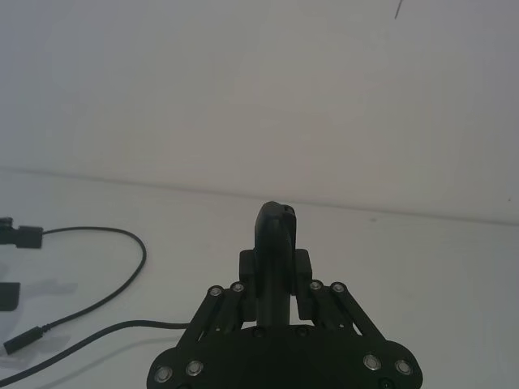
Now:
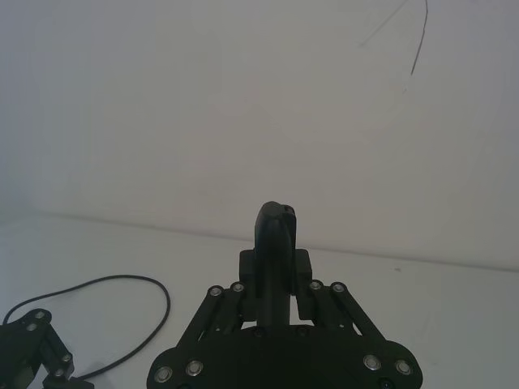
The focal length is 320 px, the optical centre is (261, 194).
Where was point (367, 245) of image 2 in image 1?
[346, 200]
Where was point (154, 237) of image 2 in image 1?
[126, 193]
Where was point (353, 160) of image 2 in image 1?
[334, 110]
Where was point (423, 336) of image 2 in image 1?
[401, 279]
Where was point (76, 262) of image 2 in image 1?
[40, 216]
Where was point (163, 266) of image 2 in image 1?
[136, 219]
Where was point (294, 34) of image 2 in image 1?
out of view
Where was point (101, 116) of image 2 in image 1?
[65, 58]
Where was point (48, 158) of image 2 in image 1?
[3, 107]
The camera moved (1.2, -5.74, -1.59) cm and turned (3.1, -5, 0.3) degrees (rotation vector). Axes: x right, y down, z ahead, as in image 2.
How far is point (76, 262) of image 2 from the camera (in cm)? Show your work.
Same point in image 1: (40, 216)
Lens distortion: small
With the camera's turn undone = (40, 216) rotated by (-3.1, 5, -0.3) degrees = (78, 233)
Shift in y = 233 - 262 = -29 px
Pixels from centre = 233 - 194 = 39 px
Depth = (focal length * move down - pixels from centre * move ahead) / shift = (320 * (-5.74) - 39 * (-1.59)) / (-29) = (-1836.8 - (-62.01)) / (-29) = -1774.79 / (-29) = 61.2 cm
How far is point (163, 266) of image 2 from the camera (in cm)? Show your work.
Same point in image 1: (136, 219)
Lens distortion: small
With the camera's turn undone = (136, 219) rotated by (-3.1, 5, -0.3) degrees = (167, 236)
Shift in y = 236 - 266 = -30 px
Pixels from centre = 236 - 194 = 42 px
Depth = (focal length * move down - pixels from centre * move ahead) / shift = (320 * (-5.74) - 42 * (-1.59)) / (-30) = (-1836.8 - (-66.78)) / (-30) = -1770.02 / (-30) = 59.0 cm
